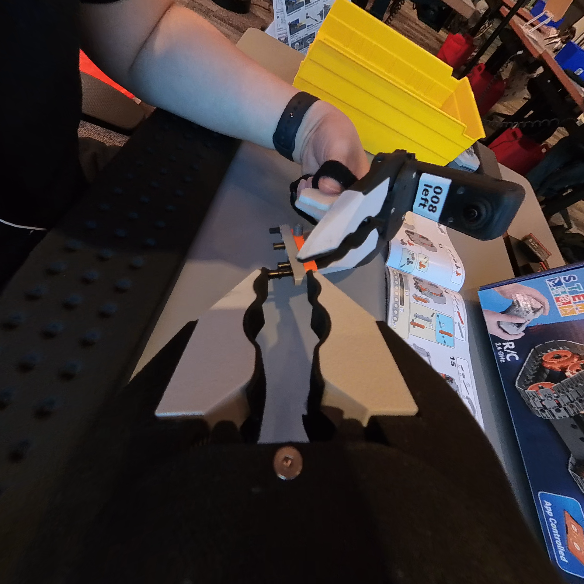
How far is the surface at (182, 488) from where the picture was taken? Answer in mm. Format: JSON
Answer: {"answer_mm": 47}
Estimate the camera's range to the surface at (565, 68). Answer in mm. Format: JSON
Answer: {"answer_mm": 1795}
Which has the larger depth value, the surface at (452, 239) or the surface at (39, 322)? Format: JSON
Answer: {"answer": "surface at (452, 239)"}
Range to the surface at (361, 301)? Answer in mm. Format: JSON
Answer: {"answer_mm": 293}
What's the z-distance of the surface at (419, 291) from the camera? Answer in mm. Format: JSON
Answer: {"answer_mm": 319}
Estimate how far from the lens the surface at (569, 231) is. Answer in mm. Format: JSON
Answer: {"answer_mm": 2388}
